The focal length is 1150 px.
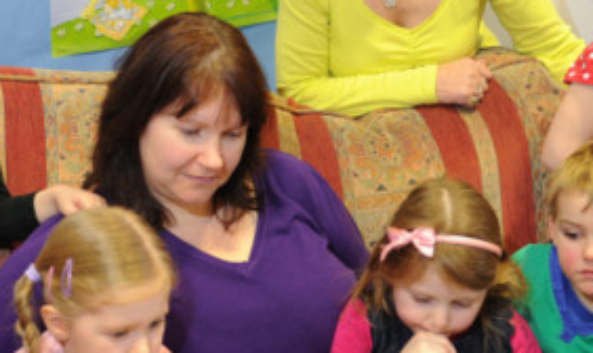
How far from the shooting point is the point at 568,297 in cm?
186

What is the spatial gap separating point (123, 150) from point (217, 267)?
0.22 m

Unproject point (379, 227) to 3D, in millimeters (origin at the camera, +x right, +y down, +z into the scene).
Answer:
(151, 93, 2084)

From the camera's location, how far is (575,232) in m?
1.77

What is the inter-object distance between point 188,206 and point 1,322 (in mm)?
320

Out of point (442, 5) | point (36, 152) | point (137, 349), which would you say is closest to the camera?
point (137, 349)

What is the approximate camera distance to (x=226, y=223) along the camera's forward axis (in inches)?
68.5

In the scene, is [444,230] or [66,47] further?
[66,47]

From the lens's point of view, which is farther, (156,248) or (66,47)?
(66,47)

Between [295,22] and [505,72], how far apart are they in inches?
17.3

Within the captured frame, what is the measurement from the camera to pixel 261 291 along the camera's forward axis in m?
1.71

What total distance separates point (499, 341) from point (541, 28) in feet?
2.99

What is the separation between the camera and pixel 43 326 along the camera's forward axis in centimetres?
161

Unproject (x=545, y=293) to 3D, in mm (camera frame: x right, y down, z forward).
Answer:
(407, 191, 1874)

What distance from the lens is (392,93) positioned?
88.4 inches

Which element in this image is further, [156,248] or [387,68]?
[387,68]

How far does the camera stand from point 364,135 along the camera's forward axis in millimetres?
2170

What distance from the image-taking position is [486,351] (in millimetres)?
1750

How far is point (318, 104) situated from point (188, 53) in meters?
0.74

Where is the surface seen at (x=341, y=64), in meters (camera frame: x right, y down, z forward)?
(0.09, -0.23, 2.39)

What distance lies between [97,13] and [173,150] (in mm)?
963

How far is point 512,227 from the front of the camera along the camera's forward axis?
85.9 inches

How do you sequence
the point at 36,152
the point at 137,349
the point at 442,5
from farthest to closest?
the point at 442,5, the point at 36,152, the point at 137,349
